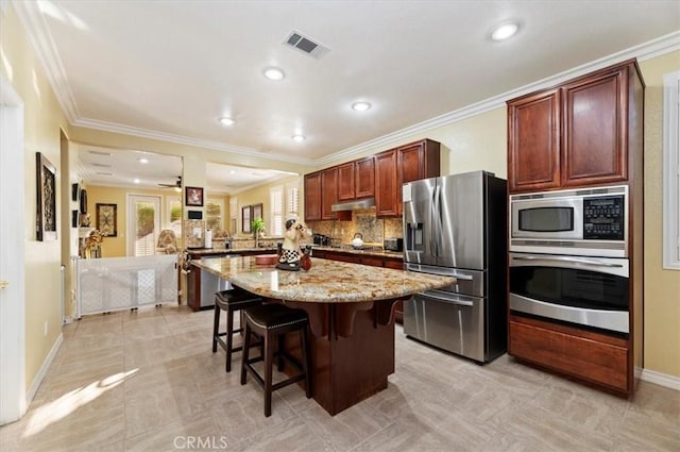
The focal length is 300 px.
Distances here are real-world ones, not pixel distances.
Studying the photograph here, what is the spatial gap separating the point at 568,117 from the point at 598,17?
650 mm

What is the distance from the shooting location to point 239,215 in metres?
10.4

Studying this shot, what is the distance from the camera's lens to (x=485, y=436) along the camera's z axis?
1.80 metres

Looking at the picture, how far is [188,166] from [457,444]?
4.81m

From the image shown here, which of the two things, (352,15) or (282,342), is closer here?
(352,15)

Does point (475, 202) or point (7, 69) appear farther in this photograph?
point (475, 202)

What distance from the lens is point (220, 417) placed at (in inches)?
77.6

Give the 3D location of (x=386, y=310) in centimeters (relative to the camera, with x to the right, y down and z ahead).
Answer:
(33, 60, 216)

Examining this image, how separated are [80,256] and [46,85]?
9.28ft

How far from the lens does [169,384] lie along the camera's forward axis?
2.38 metres

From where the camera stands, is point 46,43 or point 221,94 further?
point 221,94

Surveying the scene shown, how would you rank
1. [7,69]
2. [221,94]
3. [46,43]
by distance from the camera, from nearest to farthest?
[7,69] < [46,43] < [221,94]

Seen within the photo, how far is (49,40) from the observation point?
2287 mm

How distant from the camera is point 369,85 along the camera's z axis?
3025mm

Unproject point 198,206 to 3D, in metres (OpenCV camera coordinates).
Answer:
(-2.26, -0.30, 4.85)

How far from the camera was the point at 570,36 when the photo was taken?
2256 mm

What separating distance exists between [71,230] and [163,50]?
2950 millimetres

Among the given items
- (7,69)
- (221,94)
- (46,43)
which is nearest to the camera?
(7,69)

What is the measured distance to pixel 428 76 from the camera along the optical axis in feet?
9.30

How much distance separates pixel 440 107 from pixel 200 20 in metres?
2.61

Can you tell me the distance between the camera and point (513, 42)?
231 centimetres

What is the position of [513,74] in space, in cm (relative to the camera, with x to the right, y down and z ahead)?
(160, -139, 281)

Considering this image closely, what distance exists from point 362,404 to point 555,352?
5.29 feet
